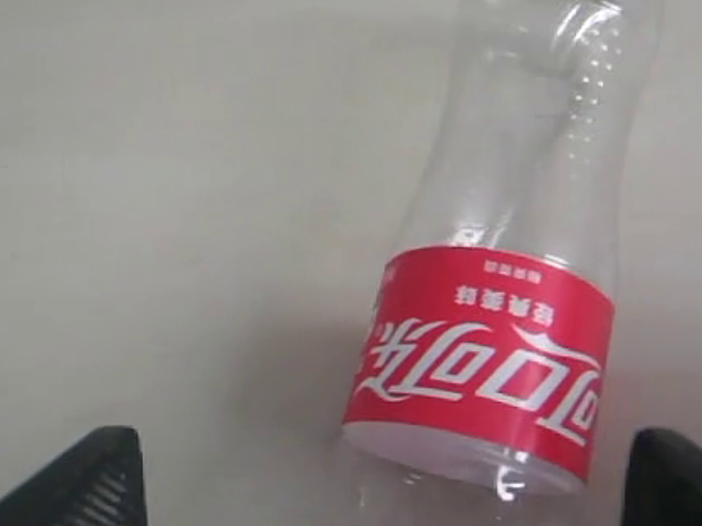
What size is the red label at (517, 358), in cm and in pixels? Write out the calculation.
Real size ≈ 5.8 cm
Opposite edges: (373, 324), (602, 378)
Size in the image = √((602 − 373)² + (378 − 324)²) = 235 px
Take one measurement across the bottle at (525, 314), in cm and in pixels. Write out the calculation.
Real size ≈ 6.0 cm
Opposite edges: (380, 290), (610, 328)
Size in the image = √((610 − 380)² + (328 − 290)²) = 233 px
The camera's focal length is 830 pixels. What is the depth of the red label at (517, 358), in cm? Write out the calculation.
Depth = focal length × real size / size in the image = 830 × 5.8 / 235 = 20.5 cm
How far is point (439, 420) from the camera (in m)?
0.186
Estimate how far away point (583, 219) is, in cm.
26.6
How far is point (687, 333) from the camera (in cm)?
24.6
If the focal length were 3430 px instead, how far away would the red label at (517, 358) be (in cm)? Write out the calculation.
Depth = focal length × real size / size in the image = 3430 × 5.8 / 235 = 84.7 cm
